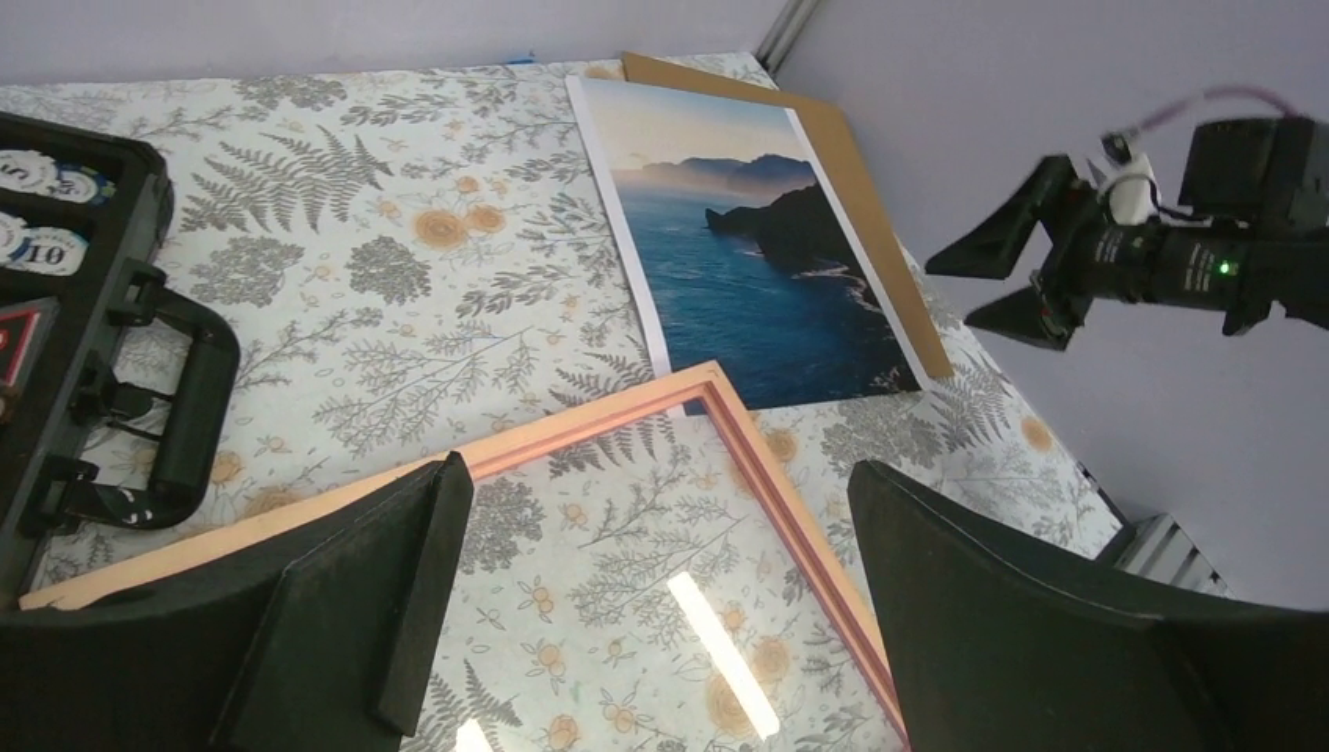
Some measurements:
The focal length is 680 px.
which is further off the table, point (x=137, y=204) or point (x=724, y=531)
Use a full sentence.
Of point (x=137, y=204) and point (x=724, y=531), point (x=137, y=204) is higher.

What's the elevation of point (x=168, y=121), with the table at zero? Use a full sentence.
Point (x=168, y=121) is 0.0 centimeters above the table.

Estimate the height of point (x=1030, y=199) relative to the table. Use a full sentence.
Measured up from the table, point (x=1030, y=199) is at 21.2 centimeters.

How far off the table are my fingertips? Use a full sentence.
The tool tip's height over the table is 30.4 centimeters.

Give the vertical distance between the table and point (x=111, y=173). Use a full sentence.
Point (x=111, y=173) is 3.9 centimeters above the table.

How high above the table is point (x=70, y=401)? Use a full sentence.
Relative to the table, the height of point (x=70, y=401) is 5.2 centimeters.

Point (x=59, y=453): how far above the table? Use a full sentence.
Measured up from the table, point (x=59, y=453) is at 4.3 centimeters.

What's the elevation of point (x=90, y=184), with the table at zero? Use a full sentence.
Relative to the table, the height of point (x=90, y=184) is 4.0 centimeters.

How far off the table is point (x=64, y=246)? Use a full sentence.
Point (x=64, y=246) is 4.3 centimeters above the table.

